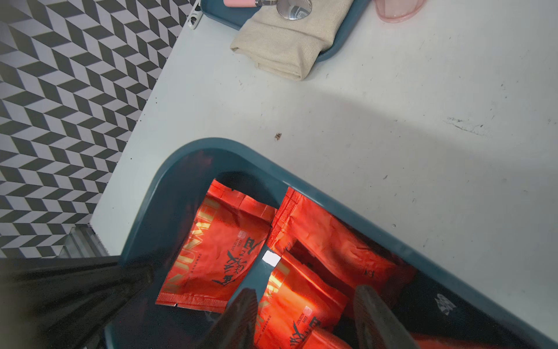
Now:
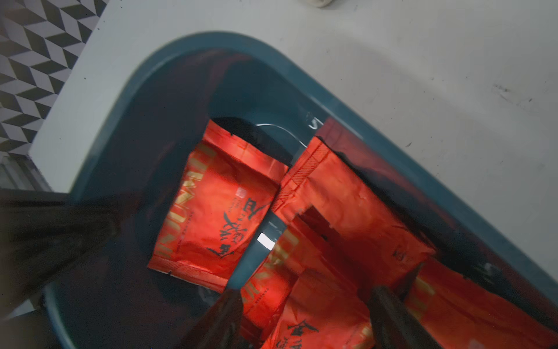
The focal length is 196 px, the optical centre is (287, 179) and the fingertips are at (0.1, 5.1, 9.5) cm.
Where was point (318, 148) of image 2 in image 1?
[294, 193]
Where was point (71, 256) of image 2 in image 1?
[123, 301]
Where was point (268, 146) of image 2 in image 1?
[260, 192]
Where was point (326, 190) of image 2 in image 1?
[306, 225]
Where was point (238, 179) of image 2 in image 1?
[238, 224]
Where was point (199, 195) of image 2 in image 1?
[207, 240]
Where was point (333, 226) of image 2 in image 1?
[315, 254]
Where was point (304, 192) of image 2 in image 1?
[290, 228]
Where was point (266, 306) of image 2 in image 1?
[271, 334]
